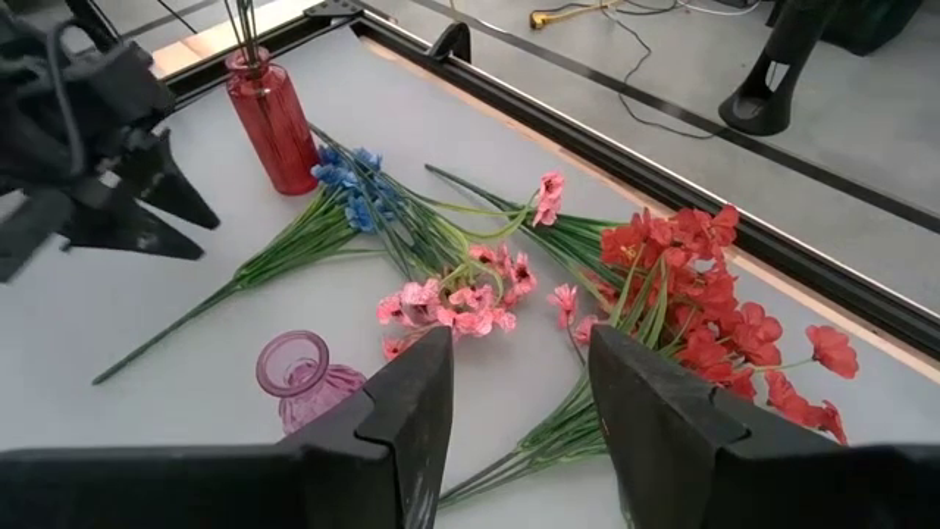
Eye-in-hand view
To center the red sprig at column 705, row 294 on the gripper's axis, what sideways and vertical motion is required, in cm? right 13.8 cm and down 6.9 cm
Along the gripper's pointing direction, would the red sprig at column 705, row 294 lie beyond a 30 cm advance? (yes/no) no
